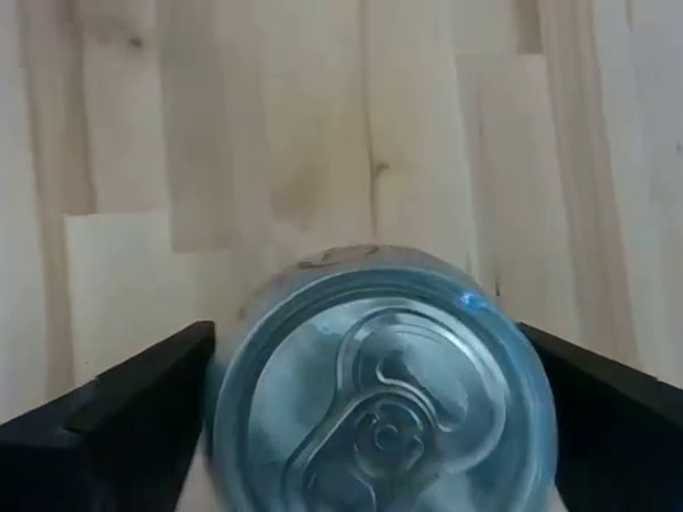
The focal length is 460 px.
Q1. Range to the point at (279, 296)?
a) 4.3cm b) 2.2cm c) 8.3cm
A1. c

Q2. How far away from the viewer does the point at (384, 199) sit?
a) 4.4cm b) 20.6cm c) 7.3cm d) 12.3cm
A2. b

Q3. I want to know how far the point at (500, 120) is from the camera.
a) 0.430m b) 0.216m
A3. b

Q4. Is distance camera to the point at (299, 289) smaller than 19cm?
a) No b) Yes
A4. b

